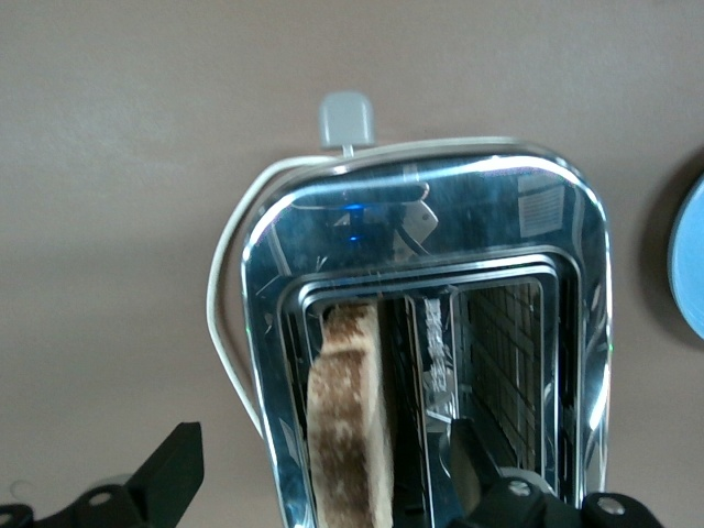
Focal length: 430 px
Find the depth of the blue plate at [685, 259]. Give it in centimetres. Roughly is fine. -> Around 34cm.
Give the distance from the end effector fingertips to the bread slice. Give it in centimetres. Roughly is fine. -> Around 3cm.
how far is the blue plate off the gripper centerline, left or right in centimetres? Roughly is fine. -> Right 28cm.
